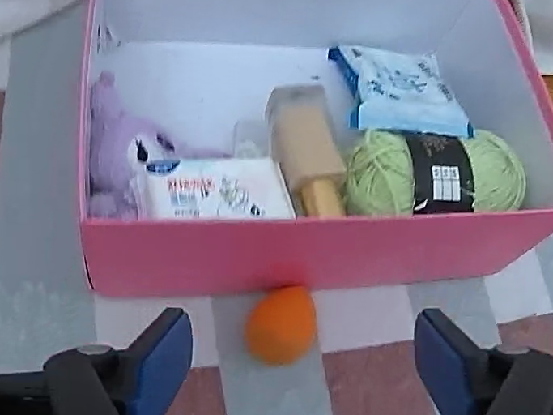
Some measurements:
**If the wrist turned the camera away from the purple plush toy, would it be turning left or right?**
right

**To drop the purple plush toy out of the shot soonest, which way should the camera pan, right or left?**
right

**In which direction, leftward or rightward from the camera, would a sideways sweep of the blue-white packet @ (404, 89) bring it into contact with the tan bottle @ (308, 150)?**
leftward

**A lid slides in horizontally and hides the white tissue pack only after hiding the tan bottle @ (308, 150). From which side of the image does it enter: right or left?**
right

